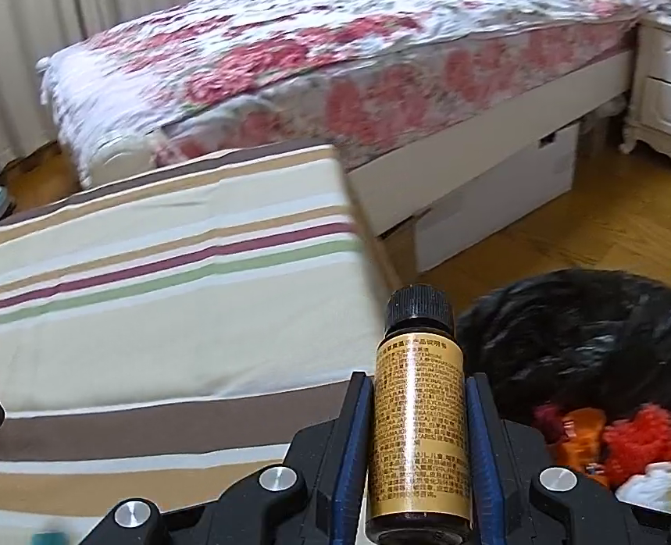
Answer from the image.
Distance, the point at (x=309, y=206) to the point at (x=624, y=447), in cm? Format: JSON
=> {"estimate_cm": 28.6}
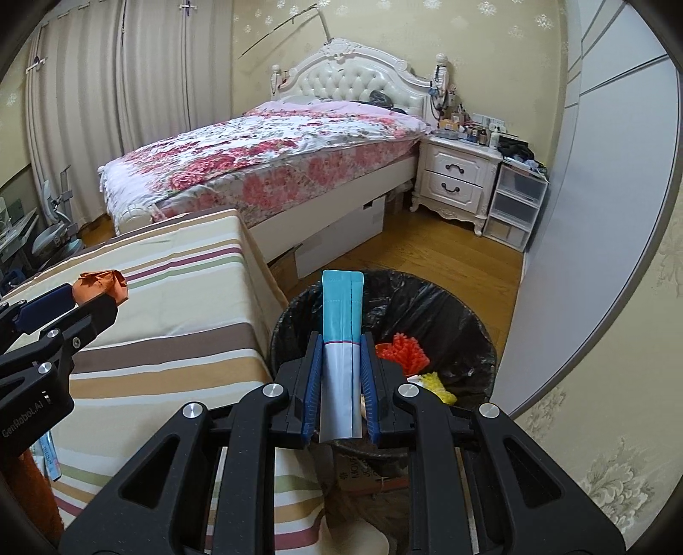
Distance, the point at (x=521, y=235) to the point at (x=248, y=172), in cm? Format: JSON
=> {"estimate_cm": 161.0}
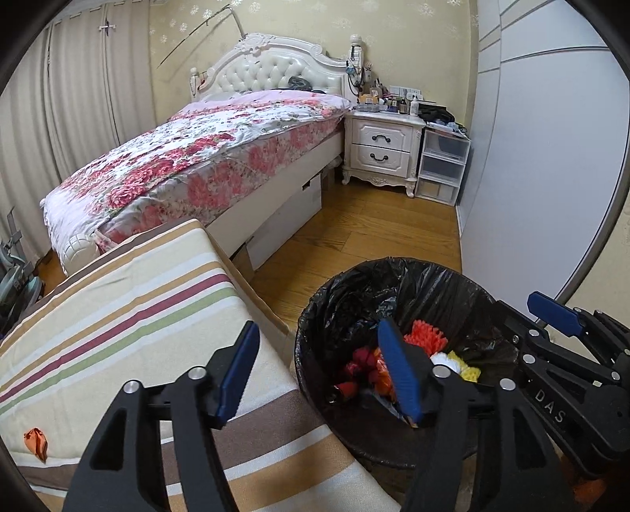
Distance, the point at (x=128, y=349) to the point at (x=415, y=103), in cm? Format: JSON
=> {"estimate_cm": 188.8}
